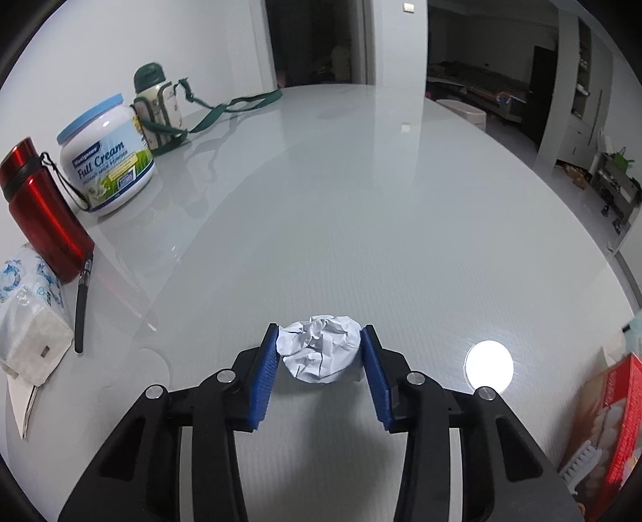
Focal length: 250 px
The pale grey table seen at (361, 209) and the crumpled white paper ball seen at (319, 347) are 5.3 inches apart.
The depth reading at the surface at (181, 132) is 14.6 inches.
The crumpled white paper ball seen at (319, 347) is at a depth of 4.2 inches.
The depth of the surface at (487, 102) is 108.3 inches.
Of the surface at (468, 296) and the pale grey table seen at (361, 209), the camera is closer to the surface at (468, 296).
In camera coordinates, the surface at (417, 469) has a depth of 1.6 inches.
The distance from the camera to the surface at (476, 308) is 5.4 inches.
